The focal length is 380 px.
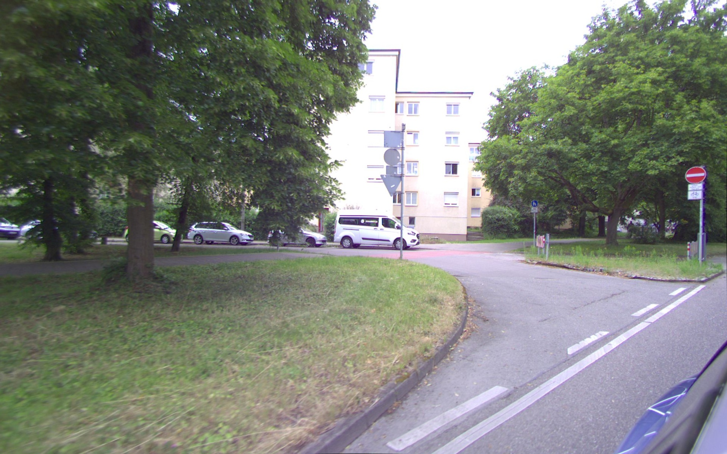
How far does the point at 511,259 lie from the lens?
16006 mm

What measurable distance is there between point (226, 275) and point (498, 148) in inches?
673

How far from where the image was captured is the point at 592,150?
18489 millimetres

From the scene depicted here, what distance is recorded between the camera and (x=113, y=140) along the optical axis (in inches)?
187

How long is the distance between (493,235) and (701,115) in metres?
20.9

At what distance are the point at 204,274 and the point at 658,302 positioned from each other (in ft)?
32.9

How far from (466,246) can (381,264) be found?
14.2 meters

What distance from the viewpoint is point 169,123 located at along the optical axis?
5498mm

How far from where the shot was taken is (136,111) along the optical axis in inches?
190

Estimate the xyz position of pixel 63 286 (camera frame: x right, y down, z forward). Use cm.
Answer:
(-613, 128, 780)

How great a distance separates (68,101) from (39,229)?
11013mm

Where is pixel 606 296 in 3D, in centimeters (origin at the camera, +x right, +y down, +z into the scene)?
(536, 154, 814)

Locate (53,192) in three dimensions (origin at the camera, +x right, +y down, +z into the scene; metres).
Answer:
(-10.71, -1.04, 13.22)

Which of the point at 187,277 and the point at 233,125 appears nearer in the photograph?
the point at 233,125

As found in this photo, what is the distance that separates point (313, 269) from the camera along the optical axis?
1044cm

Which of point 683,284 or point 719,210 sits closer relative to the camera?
point 683,284

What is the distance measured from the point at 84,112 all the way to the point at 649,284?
1233cm

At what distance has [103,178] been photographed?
4.64m

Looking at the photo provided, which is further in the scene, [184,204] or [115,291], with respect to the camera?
[184,204]

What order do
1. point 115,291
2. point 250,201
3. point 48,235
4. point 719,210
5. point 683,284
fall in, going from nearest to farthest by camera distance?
1. point 250,201
2. point 115,291
3. point 683,284
4. point 48,235
5. point 719,210

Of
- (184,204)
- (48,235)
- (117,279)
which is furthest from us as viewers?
(184,204)

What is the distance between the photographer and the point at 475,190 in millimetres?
61577

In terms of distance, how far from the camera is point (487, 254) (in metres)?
18.3
